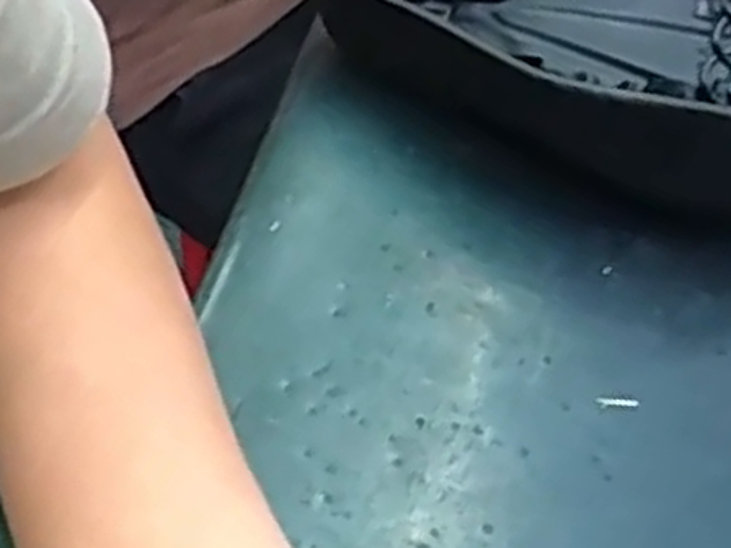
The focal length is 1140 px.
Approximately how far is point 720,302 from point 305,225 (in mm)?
189

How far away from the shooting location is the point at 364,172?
0.544m

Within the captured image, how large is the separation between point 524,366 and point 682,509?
3.39 inches

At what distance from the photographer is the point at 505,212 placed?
533 mm

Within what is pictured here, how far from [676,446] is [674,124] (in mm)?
138

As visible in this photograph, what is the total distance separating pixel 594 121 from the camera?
50.1 centimetres

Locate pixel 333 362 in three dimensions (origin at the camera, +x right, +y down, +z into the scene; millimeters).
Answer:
(-13, 36, 466)

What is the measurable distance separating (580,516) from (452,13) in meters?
0.262

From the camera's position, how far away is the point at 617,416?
453 mm

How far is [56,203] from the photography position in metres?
0.313

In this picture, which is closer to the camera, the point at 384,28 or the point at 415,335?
the point at 415,335

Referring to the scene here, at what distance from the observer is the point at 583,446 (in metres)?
0.442

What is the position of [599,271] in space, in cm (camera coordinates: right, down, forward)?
(10.5, -0.1, 50.8)

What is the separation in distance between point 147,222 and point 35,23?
7.7 centimetres

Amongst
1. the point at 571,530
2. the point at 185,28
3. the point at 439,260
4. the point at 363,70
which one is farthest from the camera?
the point at 185,28

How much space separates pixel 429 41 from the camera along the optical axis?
532 mm

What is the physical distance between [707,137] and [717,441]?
131 mm

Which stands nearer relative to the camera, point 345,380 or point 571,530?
point 571,530

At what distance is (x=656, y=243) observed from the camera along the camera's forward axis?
20.38 inches

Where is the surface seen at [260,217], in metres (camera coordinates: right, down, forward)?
(-0.048, -0.026, 0.520)

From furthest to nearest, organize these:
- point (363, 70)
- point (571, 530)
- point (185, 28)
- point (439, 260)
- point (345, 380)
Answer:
1. point (185, 28)
2. point (363, 70)
3. point (439, 260)
4. point (345, 380)
5. point (571, 530)

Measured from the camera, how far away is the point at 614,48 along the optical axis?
1.787 feet

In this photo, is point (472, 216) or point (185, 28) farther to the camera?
point (185, 28)
